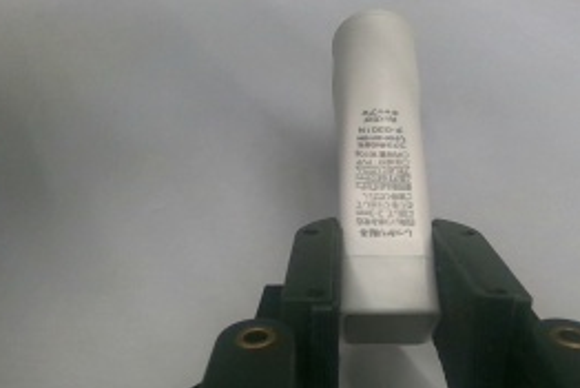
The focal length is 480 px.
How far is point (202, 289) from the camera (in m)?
0.13
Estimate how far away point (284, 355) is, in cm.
6.3
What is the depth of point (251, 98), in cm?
17.6
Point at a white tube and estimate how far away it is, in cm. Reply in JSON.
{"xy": [388, 280], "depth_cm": 8.0}
